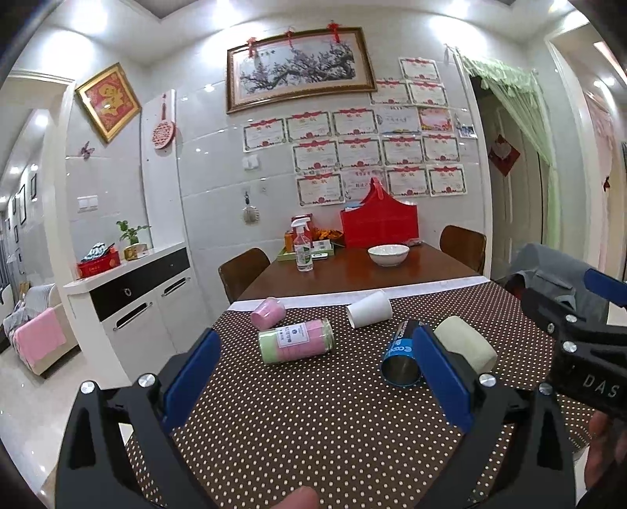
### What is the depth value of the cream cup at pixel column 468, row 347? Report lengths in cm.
roughly 28.9 cm

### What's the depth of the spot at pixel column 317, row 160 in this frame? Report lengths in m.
roughly 1.357 m

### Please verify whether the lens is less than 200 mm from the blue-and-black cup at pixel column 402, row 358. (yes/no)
no

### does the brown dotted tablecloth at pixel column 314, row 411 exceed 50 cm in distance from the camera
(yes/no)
no

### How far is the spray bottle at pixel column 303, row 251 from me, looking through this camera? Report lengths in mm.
roughly 982 mm

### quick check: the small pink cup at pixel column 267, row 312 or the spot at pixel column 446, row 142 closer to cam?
the small pink cup at pixel column 267, row 312

